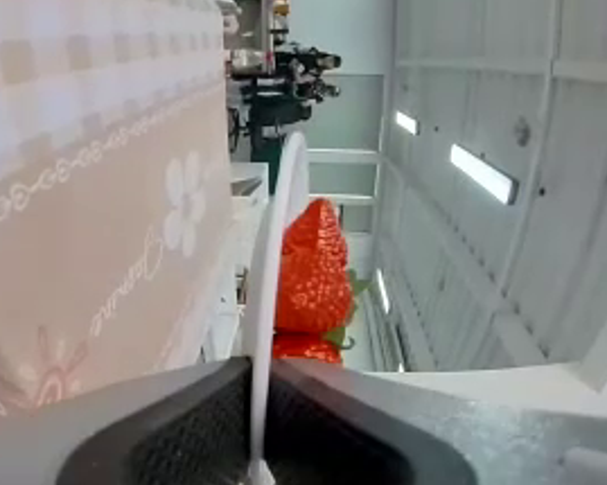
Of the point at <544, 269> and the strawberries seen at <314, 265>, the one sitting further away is the point at <544, 269>.
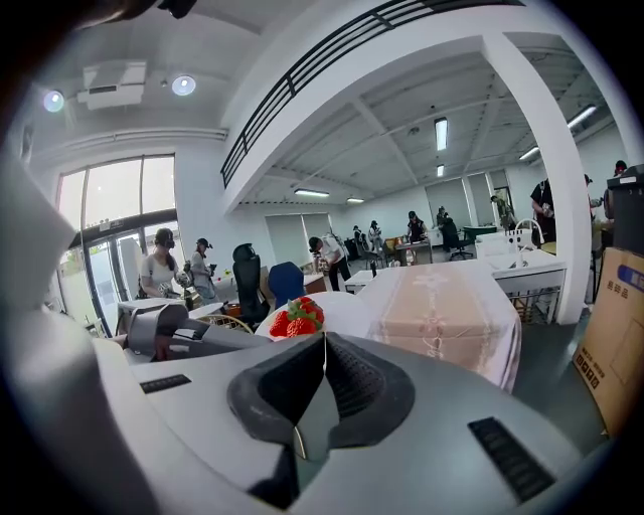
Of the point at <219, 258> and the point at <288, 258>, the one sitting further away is the point at <288, 258>.
